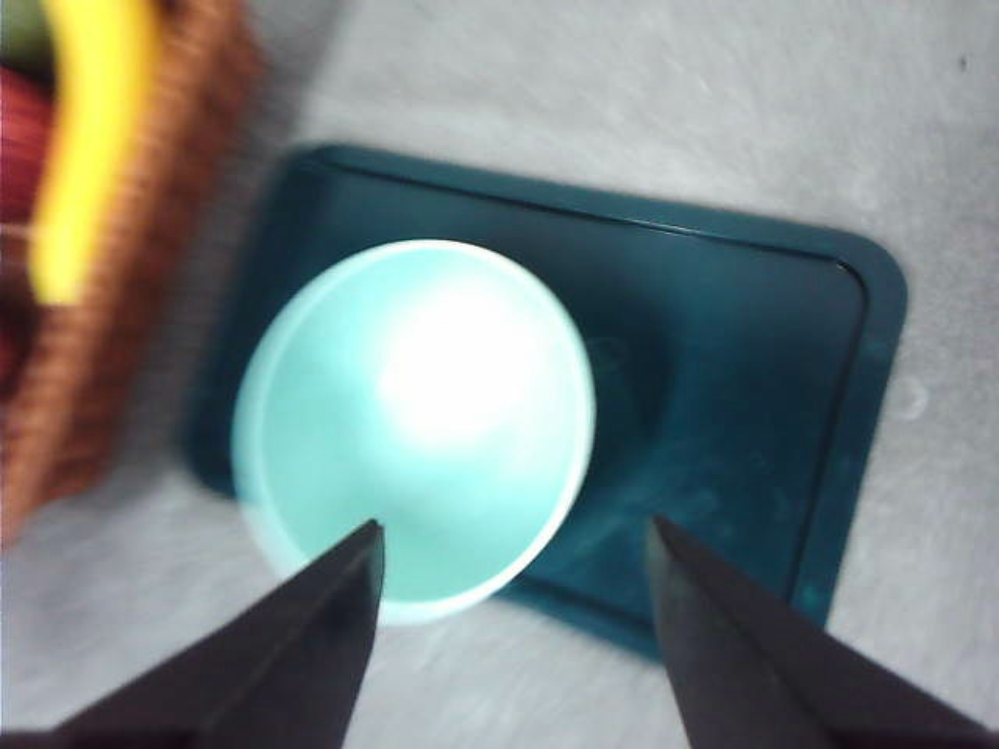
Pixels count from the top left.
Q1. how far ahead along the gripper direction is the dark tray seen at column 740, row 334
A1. 0.139 m

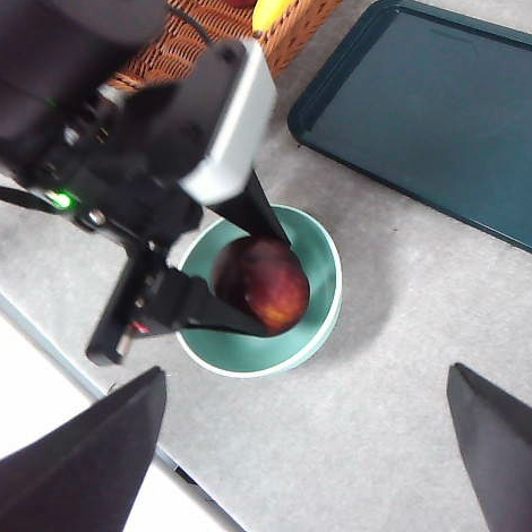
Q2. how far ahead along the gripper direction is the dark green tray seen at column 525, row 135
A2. 0.278 m

